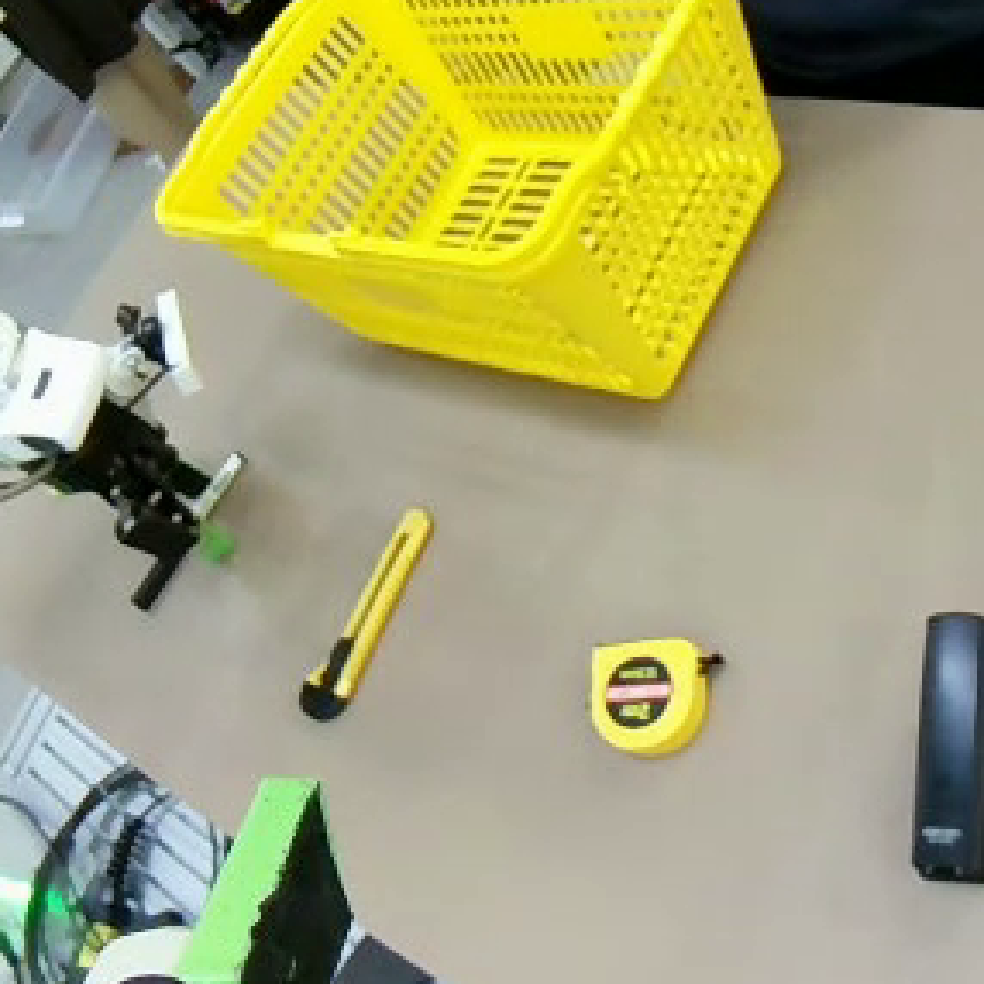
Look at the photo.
Width-wise, the tape measure comes in at 0.060 metres.
When the yellow basket and the tape measure are compared by distance to the camera, the closer is the tape measure.
